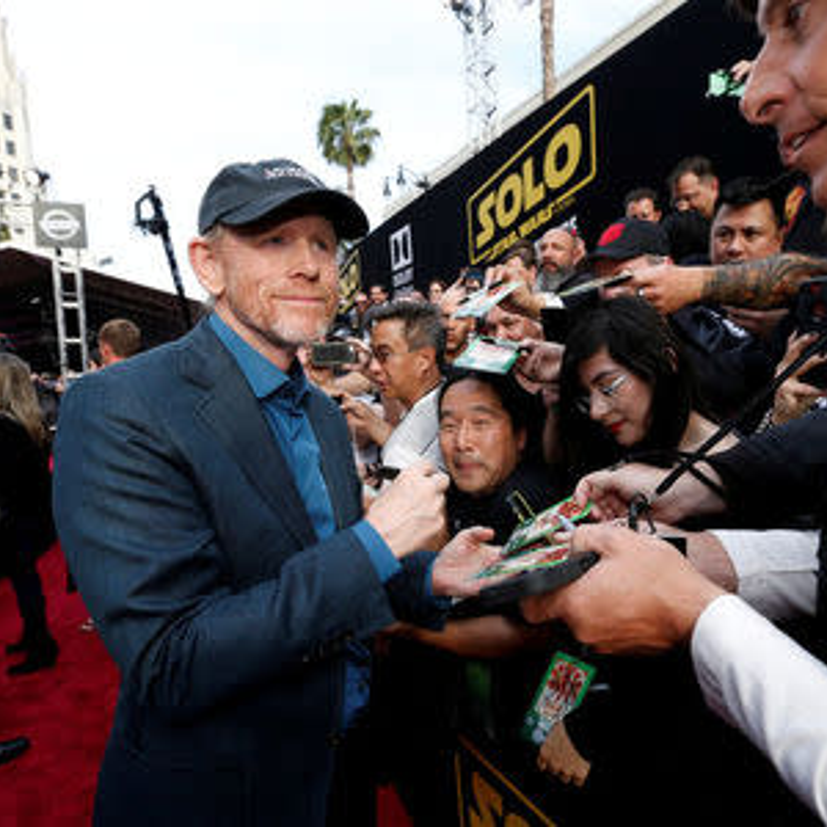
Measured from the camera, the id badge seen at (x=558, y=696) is 97.2 cm away.
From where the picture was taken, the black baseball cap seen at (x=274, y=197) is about 92.5 cm away.
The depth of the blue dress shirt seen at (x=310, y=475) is 101.3 cm.
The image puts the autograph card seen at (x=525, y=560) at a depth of 82.8 cm.
